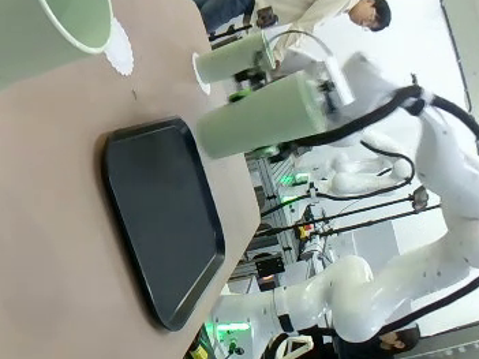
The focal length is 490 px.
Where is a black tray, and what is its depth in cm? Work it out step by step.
Pixel: (157, 189)
Opposite edges: (137, 127), (196, 303)
Apparent span = sqrt((196 - 137)^2 + (303 - 127)^2) = 186 px
Actual span ≈ 26.3 cm
Distance from the camera = focal length * actual span / apparent span = 490 * 26.3 / 186 = 69.3 cm
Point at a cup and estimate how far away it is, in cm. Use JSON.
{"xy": [27, 14], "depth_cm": 21.1}
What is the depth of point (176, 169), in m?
0.762
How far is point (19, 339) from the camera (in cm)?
36.6
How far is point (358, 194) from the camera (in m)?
2.846
